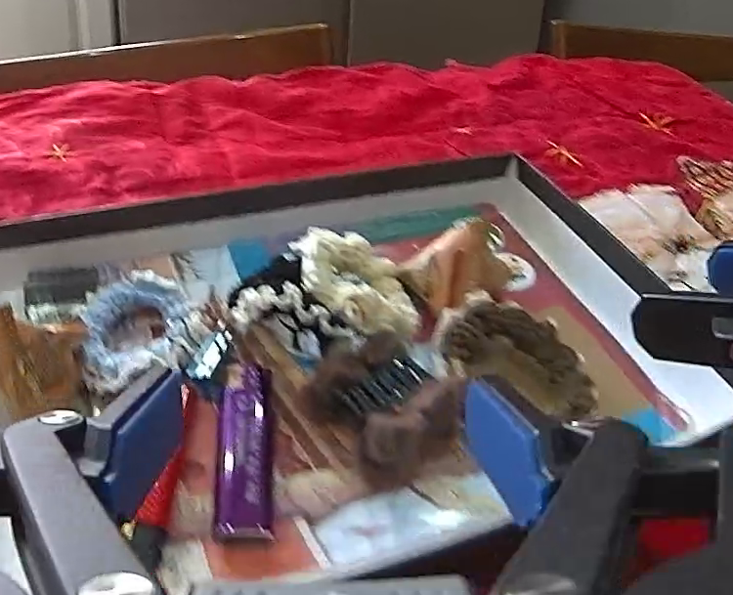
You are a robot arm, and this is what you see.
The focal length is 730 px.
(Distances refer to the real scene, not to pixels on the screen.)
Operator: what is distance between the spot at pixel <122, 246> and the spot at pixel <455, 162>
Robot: Approximately 18.6 centimeters.
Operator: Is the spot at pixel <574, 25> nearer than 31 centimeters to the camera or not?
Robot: No.
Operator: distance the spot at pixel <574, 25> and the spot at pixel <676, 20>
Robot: Approximately 67.9 centimeters.
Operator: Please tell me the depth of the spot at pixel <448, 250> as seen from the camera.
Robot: Approximately 32.2 centimeters.
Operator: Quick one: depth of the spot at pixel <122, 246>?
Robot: Approximately 34.7 centimeters.
